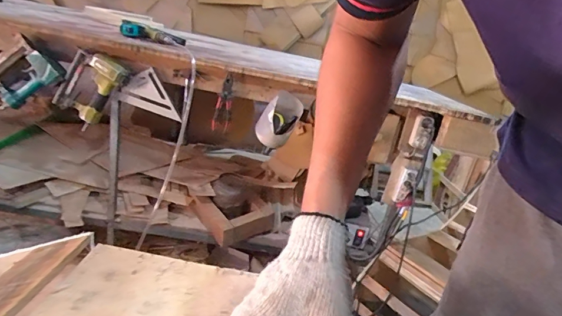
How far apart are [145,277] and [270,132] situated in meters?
0.63

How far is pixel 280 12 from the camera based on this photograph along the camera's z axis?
7.302ft

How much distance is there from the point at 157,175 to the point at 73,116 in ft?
1.40

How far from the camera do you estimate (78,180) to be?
136.4 centimetres

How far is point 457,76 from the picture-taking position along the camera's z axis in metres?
2.45

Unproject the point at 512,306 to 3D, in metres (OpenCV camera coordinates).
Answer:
(0.263, 0.168, 0.430)

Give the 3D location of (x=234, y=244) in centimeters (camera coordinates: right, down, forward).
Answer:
(-15.7, 29.0, 130.4)

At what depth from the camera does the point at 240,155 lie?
78.63 inches

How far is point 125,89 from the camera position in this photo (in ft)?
3.70

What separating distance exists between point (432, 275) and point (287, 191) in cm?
58.6

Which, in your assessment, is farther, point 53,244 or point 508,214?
point 53,244

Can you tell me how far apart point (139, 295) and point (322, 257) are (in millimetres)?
355

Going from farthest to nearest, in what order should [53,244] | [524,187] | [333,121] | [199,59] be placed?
[199,59] > [53,244] > [524,187] > [333,121]

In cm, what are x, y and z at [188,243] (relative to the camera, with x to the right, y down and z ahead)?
(-35.2, 32.6, 148.0)

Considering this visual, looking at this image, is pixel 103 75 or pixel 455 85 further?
pixel 455 85

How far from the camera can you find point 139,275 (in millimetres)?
575

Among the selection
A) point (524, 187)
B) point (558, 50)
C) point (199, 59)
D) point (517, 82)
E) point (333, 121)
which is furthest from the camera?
point (199, 59)

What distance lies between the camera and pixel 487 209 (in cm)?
47.5

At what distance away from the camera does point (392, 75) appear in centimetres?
40.3

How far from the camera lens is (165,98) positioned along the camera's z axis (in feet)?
3.79

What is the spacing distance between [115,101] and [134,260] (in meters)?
0.75

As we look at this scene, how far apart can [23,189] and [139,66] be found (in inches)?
22.58

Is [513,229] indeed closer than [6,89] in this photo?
Yes
